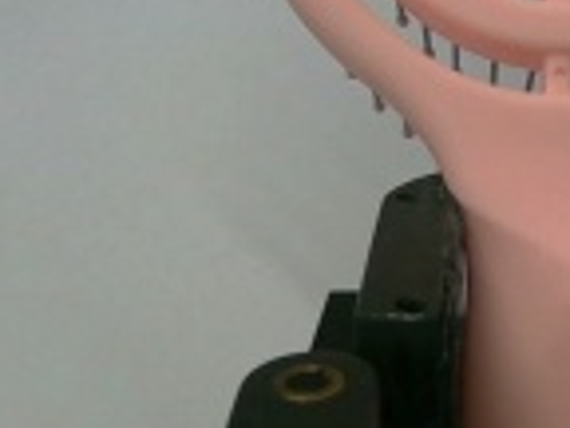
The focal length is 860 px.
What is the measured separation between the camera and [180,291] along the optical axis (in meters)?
0.21

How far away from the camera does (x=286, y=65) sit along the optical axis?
23.0cm

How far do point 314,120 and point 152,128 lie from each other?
45mm

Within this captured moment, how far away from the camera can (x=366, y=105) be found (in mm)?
214

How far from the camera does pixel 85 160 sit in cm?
24.1

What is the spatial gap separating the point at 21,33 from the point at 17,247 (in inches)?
2.90

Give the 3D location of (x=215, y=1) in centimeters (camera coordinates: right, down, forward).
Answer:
(-1.8, -6.0, 25.1)

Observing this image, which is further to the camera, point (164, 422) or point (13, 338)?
point (13, 338)

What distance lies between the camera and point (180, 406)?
197 mm

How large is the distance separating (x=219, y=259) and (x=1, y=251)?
6.1cm

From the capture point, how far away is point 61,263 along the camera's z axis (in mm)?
228

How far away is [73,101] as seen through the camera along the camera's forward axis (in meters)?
0.25

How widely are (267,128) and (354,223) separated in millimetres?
39

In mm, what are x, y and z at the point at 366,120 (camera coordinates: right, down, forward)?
(21, -23, 212)

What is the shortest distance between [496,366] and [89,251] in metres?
0.16

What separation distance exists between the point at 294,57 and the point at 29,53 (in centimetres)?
8.4

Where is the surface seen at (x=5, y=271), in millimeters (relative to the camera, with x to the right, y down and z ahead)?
(-67, 14, 233)

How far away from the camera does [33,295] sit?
22.7cm

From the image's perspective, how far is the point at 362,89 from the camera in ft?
0.71
